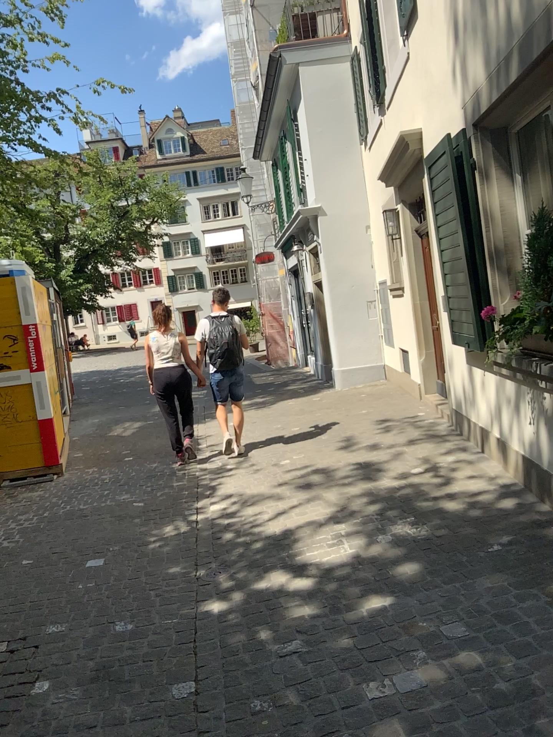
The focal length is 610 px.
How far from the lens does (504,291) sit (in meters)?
4.17

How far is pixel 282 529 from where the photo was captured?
4.04m

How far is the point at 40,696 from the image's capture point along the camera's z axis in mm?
2551

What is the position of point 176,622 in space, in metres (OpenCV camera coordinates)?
(-0.51, 1.27, 3.05)

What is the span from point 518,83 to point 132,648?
3456mm

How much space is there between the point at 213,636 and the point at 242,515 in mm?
1608

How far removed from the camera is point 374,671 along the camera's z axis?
237 centimetres

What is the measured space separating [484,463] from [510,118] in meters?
2.39

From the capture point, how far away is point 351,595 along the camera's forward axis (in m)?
2.98

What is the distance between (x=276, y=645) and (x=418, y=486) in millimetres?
2007

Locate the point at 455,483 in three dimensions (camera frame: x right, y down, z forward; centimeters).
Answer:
(123, 82, 428)

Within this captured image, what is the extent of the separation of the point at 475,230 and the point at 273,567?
8.44 feet

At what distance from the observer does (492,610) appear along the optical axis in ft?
8.61

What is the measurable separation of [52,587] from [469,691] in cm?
249

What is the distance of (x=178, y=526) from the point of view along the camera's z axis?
14.4 ft

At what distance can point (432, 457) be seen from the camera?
4988 millimetres

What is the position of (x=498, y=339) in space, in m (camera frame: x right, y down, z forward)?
(1.52, -0.18, 4.25)

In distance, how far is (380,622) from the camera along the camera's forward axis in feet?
8.86
